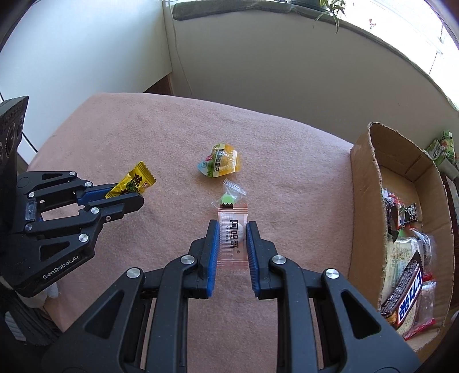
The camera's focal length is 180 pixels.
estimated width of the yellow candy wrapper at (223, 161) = 0.040 meters
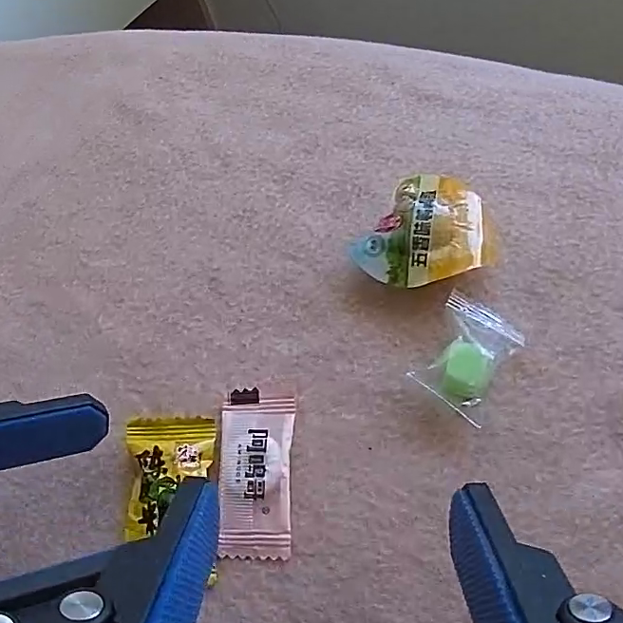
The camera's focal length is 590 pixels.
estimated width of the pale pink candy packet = 0.019 meters
